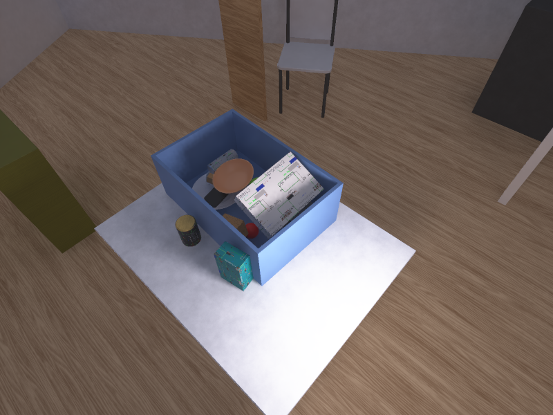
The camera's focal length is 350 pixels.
The box at column 278, row 194 has a depth from the camera of 4ft.
Comparing the spot at column 397, row 305 and the spot at column 184, row 178, the more distant object is the spot at column 397, row 305.
The depth at the can at column 222, row 160 is 5ft.
The z-distance from the camera to the bowl at column 233, row 176 is 5ft.
From the lens, the spot at column 254, row 279 is about 4ft away.
The bowl at column 233, row 176 and the box at column 278, row 194 sit about 1ft from each other.
In camera coordinates, the spot at column 19, row 140 has a depth of 6ft.
Measured from the camera, the spot at column 240, row 148 is 5ft away.
